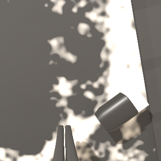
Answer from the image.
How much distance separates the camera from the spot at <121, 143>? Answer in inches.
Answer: approx. 5.3 in
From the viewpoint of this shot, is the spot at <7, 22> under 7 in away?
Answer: yes
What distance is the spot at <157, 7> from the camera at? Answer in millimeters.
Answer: approx. 115 mm
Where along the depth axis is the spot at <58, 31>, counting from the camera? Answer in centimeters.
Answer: approx. 10.8 cm
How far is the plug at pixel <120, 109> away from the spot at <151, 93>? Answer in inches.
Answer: approx. 1.3 in
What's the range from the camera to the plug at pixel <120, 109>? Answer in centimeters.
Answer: approx. 11.1 cm
